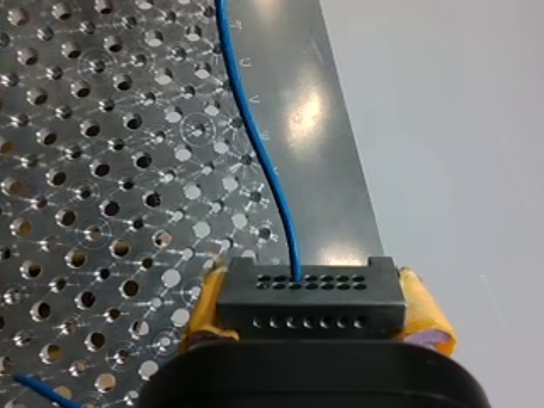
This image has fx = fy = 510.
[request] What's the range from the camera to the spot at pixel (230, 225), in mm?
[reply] 263 mm.
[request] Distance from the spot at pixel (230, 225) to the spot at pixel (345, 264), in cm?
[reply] 6.5 cm.
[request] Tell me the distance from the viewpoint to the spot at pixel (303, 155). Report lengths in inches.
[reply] 10.8 in.
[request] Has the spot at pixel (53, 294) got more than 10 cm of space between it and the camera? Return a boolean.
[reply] True
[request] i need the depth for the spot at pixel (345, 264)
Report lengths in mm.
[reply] 272 mm.
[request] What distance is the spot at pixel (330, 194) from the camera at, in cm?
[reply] 27.4 cm.
